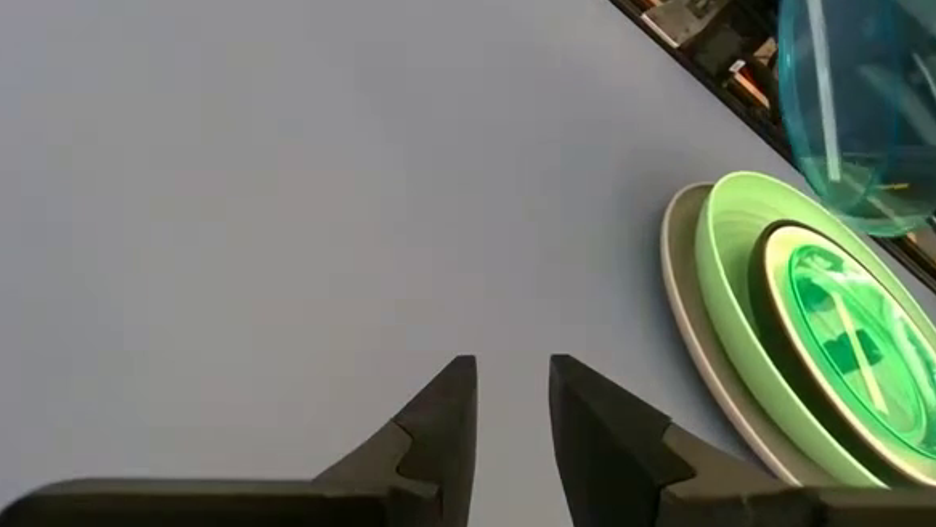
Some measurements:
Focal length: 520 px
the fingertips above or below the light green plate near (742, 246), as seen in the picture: below
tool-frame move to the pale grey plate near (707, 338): right: 4.9 inches; down: 2.7 inches; forward: 6.3 inches
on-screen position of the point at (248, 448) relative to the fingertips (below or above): below
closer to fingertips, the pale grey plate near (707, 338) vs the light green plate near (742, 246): pale grey plate
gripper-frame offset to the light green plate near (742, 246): right: 7.0 inches; down: 1.5 inches; forward: 9.4 inches
